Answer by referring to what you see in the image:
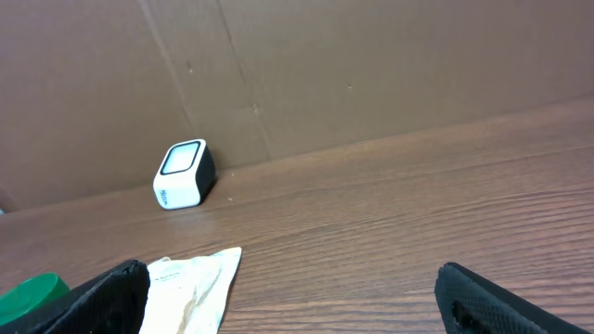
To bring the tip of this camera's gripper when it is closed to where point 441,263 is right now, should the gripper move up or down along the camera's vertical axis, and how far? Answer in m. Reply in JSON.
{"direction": "down", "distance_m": 0.064}

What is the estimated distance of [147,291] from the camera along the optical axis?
3.77 inches

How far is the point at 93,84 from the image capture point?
2.091 ft

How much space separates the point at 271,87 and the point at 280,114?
0.186 ft

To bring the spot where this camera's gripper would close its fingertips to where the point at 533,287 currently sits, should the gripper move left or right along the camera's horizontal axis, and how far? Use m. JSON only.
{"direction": "right", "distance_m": 0.206}

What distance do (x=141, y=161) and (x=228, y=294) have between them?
49.5 cm

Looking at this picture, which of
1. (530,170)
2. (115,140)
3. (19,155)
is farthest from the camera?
(19,155)

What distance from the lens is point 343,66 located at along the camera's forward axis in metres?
0.56

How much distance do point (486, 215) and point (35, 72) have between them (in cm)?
87.4

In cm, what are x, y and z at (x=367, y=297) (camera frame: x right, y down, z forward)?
(7.1, 12.8, 29.1)

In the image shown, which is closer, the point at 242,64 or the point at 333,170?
the point at 333,170

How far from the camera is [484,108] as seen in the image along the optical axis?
0.56 m

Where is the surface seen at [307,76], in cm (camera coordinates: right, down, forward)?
(2.5, -17.0, 57.2)

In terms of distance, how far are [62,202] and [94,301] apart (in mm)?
903

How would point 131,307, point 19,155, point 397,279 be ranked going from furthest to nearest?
point 19,155, point 397,279, point 131,307

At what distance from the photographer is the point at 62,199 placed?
2.658 ft

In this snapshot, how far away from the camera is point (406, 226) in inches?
14.30

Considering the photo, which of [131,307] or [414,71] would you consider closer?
[131,307]

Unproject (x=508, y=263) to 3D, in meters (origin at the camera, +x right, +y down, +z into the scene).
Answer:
(0.203, 0.092, 0.283)

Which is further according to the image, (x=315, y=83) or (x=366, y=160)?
(x=315, y=83)

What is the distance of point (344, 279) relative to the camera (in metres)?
0.32

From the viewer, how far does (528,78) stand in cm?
52.7

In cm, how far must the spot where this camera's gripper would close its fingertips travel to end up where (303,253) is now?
28.4

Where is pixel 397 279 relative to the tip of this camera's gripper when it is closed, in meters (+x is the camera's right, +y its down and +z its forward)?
(0.103, 0.079, 0.204)

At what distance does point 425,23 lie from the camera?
508 millimetres

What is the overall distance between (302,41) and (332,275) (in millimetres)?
409

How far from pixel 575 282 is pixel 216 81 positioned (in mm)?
585
